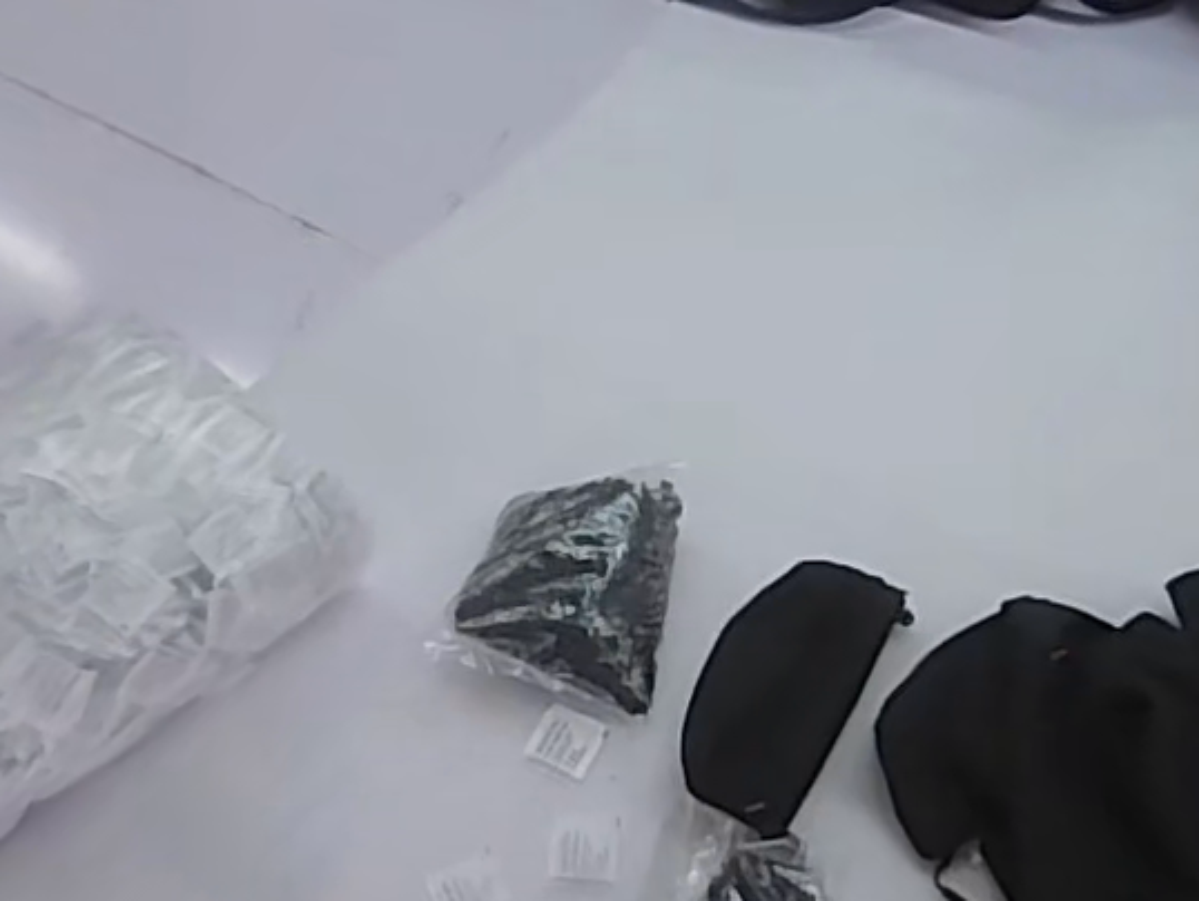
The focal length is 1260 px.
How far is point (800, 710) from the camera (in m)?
0.764
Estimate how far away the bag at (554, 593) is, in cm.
84.3
